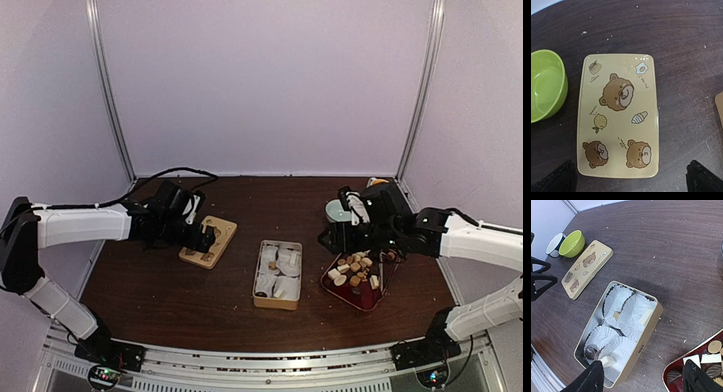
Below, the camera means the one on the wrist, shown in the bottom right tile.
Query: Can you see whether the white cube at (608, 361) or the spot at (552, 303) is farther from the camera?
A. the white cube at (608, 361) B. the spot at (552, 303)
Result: B
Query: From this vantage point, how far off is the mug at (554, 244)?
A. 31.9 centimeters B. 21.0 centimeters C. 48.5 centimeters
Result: C
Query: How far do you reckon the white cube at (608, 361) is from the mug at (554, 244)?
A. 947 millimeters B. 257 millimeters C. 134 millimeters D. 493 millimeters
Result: D
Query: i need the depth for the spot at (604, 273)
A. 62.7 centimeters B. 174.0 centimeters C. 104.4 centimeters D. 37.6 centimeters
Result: D
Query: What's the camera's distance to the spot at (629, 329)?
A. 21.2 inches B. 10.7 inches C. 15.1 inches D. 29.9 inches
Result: B
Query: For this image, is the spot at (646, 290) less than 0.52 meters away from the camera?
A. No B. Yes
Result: B
